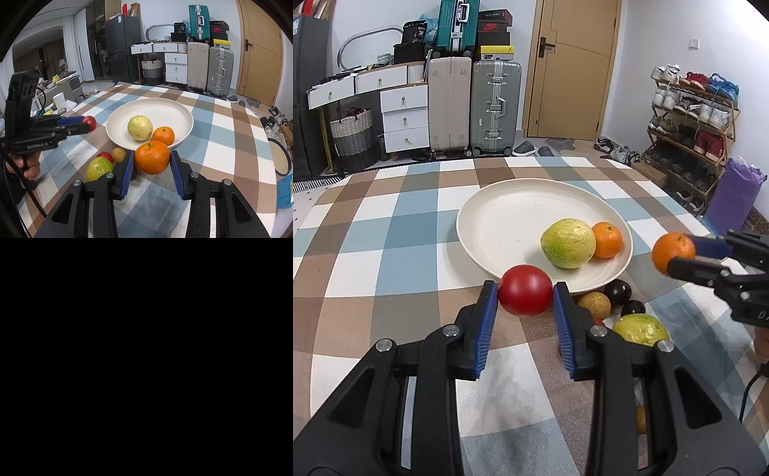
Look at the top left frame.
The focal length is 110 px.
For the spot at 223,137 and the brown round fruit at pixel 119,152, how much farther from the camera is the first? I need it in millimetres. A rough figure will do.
about 44 mm

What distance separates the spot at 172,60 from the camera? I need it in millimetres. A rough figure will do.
about 1565 mm

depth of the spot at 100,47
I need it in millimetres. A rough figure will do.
about 2190 mm

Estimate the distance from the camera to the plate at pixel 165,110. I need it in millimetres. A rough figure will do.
about 317 mm

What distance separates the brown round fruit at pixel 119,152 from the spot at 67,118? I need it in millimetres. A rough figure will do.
about 120 mm

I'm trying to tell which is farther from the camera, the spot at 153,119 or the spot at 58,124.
the spot at 153,119

